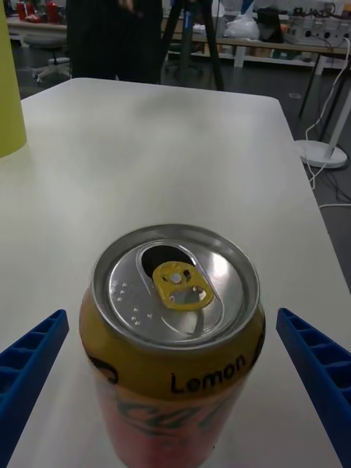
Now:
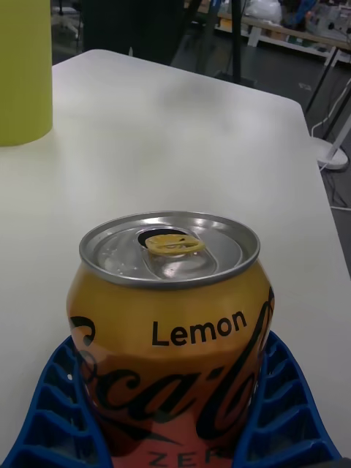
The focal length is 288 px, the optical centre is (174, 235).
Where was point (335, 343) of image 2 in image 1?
[314, 306]
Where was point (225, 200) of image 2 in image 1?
[197, 187]
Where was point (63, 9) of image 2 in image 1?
[58, 59]
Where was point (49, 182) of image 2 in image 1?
[18, 188]
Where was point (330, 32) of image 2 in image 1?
[307, 39]
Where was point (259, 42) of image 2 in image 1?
[244, 62]
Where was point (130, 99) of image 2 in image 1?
[106, 113]
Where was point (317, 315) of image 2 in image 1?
[294, 281]
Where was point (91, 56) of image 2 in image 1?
[72, 83]
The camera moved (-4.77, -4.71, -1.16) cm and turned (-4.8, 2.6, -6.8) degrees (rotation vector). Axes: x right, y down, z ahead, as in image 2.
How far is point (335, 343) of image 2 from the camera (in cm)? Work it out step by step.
In image 1: (314, 306)
Lens distortion: small
Without the rotation = (314, 306) rotated by (4.8, -2.6, 6.8) degrees = (288, 294)
Disparity in y = 294 − 343 = -49 px
Pixels from centre = 294 − 235 = 59 px
Depth = (focal length × move down − pixels from centre × move ahead) / disparity = (288 × (-4.71) − 59 × (-1.16)) / (-49) = (-1356.48 − (-68.44)) / (-49) = -1288.04 / (-49) = 26.3 cm
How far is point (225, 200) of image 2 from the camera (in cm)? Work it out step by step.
In image 1: (197, 187)
Lens distortion: small
Without the rotation = (197, 187) rotated by (4.8, -2.6, 6.8) degrees = (191, 164)
Disparity in y = 164 − 200 = -36 px
Pixels from centre = 164 − 235 = -71 px
Depth = (focal length × move down − pixels from centre × move ahead) / disparity = (288 × (-4.71) − (-71) × (-1.16)) / (-36) = (-1356.48 − 82.36) / (-36) = -1438.84 / (-36) = 40.0 cm
